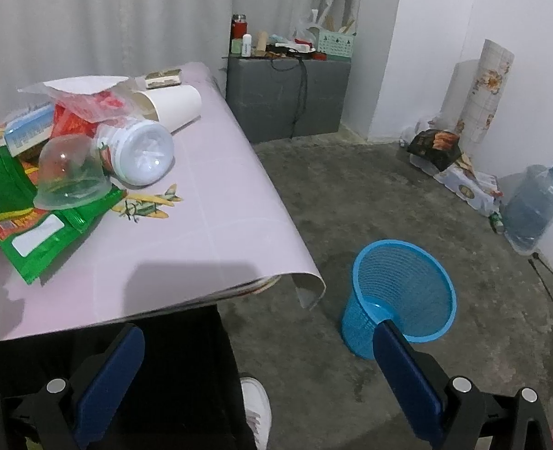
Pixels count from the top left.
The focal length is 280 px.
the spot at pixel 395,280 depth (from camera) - 66.4 centimeters
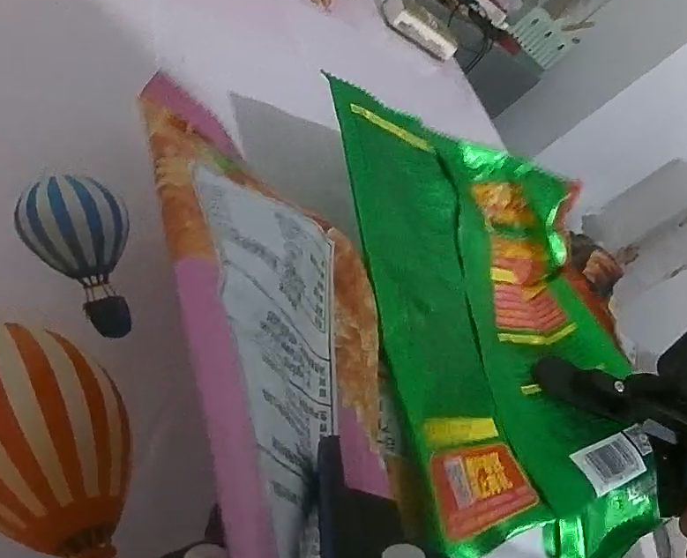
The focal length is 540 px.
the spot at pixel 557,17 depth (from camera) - 135.4 centimeters
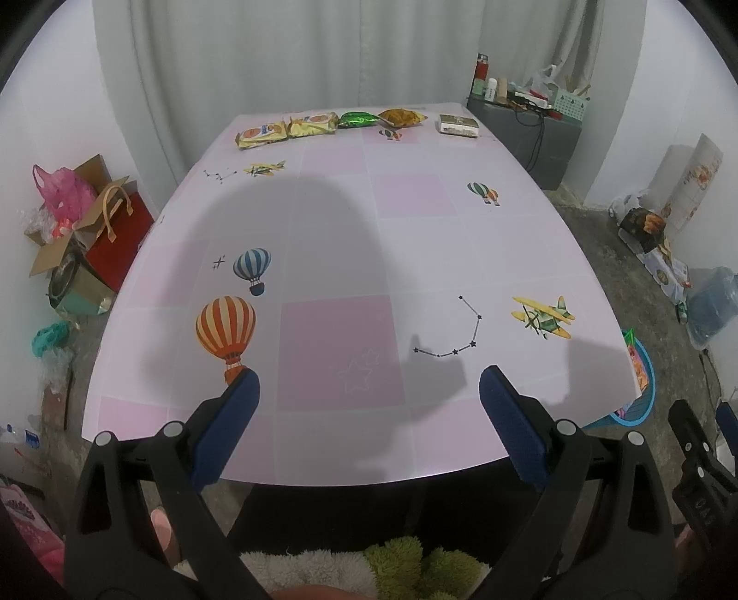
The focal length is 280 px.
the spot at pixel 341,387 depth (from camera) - 20.1 centimeters
